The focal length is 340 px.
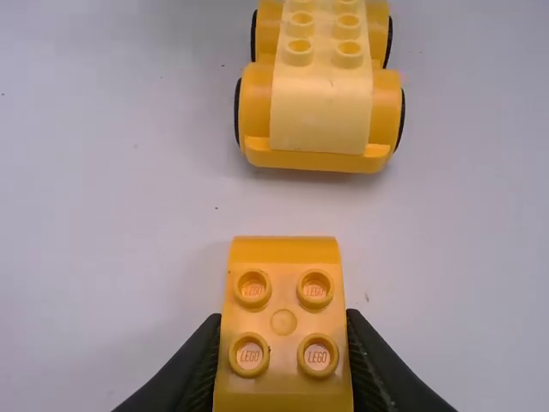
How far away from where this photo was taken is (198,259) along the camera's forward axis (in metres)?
0.116

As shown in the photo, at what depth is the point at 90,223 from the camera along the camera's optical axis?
4.88 inches

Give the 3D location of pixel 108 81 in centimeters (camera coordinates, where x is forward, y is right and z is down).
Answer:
(16.6, -8.1, -6.1)

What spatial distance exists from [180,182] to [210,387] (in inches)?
3.16

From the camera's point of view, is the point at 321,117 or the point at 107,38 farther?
the point at 107,38

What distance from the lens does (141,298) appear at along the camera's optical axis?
0.109 m

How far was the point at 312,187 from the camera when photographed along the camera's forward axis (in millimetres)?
131

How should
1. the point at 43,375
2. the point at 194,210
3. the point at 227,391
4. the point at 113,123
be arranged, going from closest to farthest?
the point at 227,391, the point at 43,375, the point at 194,210, the point at 113,123

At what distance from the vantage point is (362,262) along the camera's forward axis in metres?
0.115

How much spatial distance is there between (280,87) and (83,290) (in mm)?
92

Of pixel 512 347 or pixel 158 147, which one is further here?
pixel 158 147

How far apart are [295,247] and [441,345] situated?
2.16 inches

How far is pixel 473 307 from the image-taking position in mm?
106

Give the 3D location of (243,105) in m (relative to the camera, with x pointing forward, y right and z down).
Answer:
(0.115, -0.011, -0.034)

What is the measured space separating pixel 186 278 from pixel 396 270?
0.071 meters

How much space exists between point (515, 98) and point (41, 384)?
218 mm

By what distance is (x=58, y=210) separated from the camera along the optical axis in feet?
0.417

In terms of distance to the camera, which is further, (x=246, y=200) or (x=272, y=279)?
(x=246, y=200)

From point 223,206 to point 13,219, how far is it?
0.078 meters

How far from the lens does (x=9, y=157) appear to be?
14.1cm

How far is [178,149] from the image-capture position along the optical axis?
0.467 feet

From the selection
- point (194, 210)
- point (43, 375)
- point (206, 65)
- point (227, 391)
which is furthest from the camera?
point (206, 65)

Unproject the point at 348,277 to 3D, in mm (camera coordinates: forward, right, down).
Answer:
(112, 25, 24)
